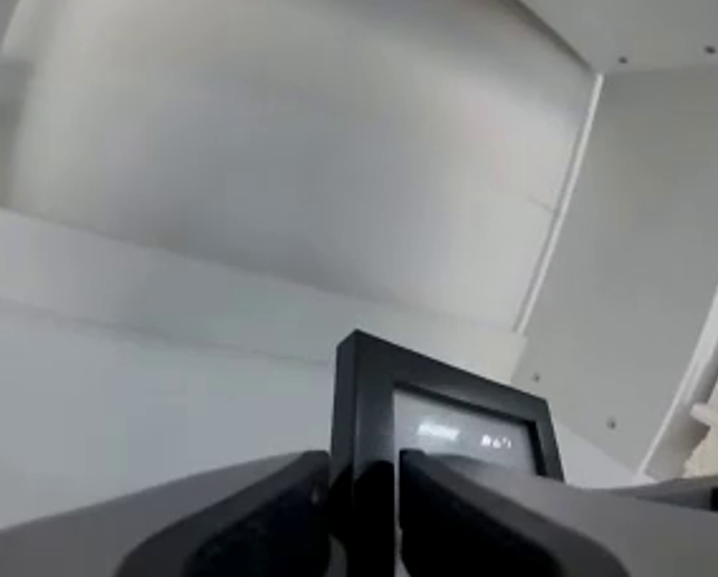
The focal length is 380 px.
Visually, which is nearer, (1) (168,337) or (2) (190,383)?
(2) (190,383)

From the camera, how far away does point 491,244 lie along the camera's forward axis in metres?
0.506

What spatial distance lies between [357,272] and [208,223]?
17.8cm

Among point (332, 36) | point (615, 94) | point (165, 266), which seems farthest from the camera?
point (615, 94)

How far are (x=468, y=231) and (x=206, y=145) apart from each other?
1.104 feet

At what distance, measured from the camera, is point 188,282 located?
34.0 cm

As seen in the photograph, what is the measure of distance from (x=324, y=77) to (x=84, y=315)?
34.2 centimetres

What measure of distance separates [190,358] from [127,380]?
7.4cm

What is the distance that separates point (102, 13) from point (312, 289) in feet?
1.198

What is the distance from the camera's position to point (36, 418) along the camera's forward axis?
0.172 m

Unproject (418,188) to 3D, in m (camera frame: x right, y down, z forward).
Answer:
(0.072, -0.121, 0.450)

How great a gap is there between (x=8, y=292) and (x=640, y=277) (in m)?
0.664

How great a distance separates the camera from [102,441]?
0.182 meters

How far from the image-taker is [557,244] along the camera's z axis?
520 mm

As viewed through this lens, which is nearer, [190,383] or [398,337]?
[190,383]

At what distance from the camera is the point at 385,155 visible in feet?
1.398

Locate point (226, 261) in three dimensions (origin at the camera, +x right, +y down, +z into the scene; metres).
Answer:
(-0.143, -0.028, 0.396)

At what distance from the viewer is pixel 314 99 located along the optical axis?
0.384 m

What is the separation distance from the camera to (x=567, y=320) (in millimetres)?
483

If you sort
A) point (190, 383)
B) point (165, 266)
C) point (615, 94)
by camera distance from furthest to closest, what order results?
1. point (615, 94)
2. point (165, 266)
3. point (190, 383)

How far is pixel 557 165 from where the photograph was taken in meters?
0.510

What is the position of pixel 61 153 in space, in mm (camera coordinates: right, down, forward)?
(-302, -135, 315)
